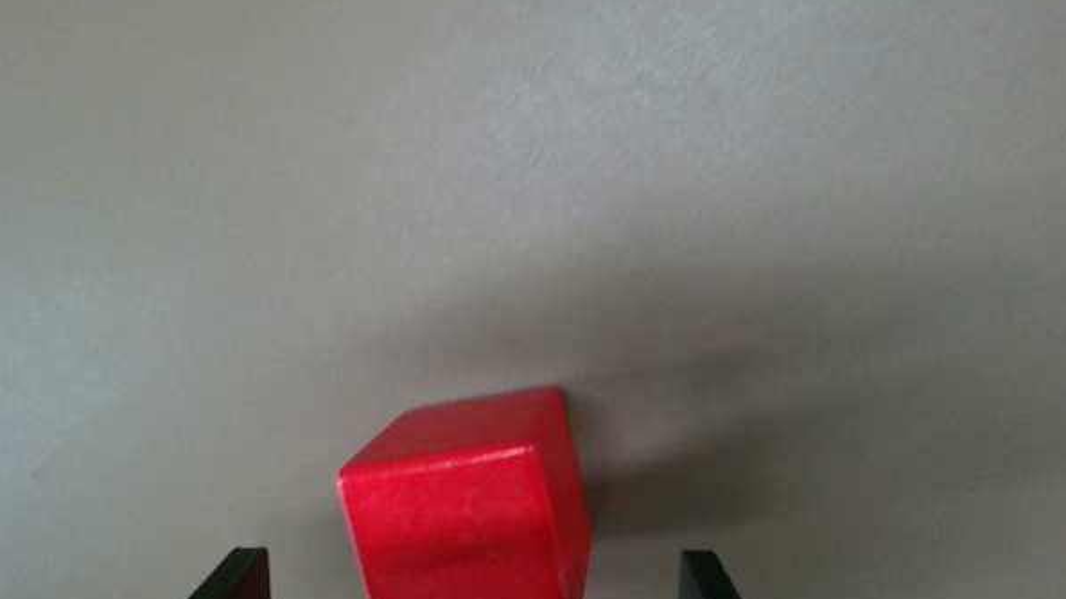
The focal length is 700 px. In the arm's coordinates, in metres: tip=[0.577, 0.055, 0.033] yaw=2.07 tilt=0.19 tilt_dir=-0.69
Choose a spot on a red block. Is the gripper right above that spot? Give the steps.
Red block: at (465, 506)
Where the gripper would land: (476, 566)
Error right in the picture ≈ 0.000 m
Error up in the picture ≈ 0.019 m
Picture right, in the arm's axes = (cos(yaw), sin(yaw)) = (cos(2.07), sin(2.07)) = (-0.479, 0.878)
Picture up, in the arm's axes = (-sin(yaw), cos(yaw)) = (-0.878, -0.479)
Move = error right * picture right + error up * picture up = 0.000 * (-0.479, 0.878) + 0.019 * (-0.878, -0.479) = (-0.017, -0.009) m
Goal = tip + move = (0.577, 0.055) + (-0.017, -0.009) = (0.560, 0.046) m
Length of the move = sqrt((-0.017)^2 + (-0.009)^2) = 0.019 m
Lined up (within 0.02 m)? 0.019 < 0.02, so yes
